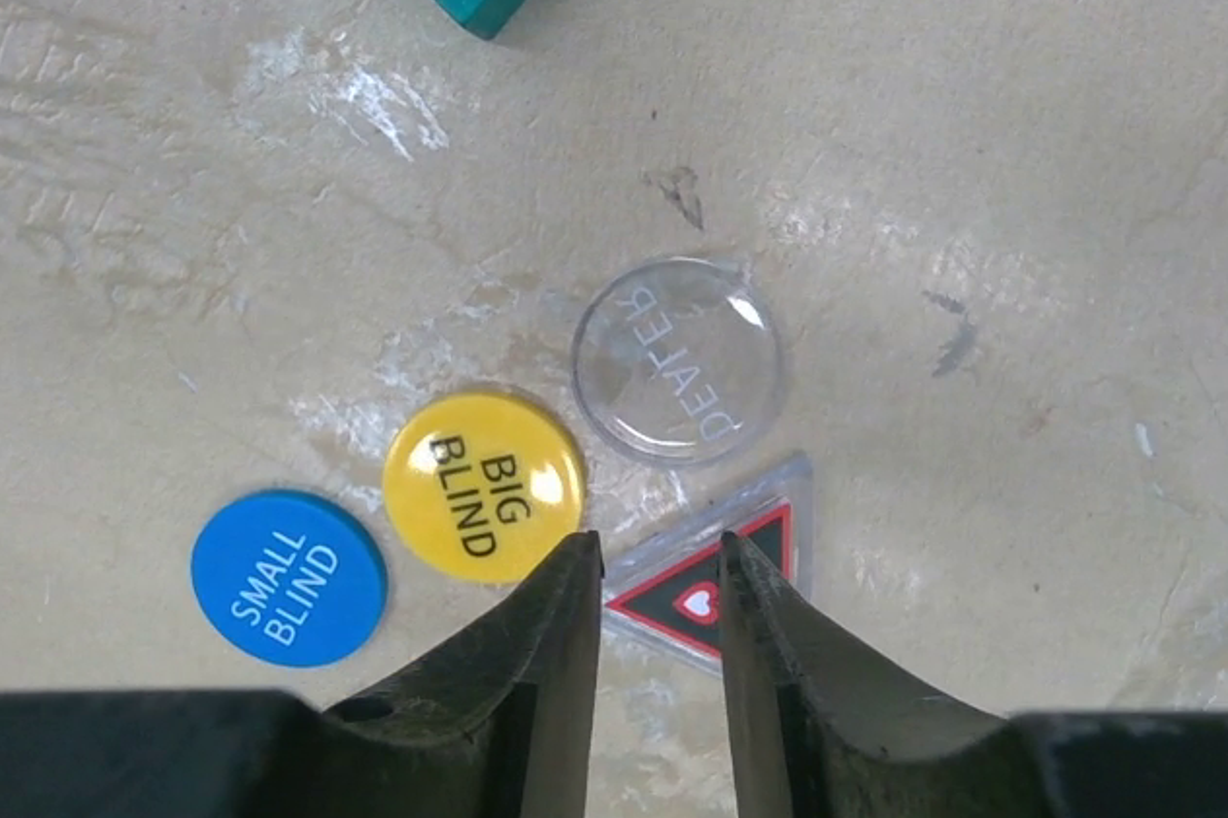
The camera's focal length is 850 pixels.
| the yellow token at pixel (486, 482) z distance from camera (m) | 0.206 |
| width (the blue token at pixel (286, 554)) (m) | 0.049 |
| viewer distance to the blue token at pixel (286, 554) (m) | 0.214 |
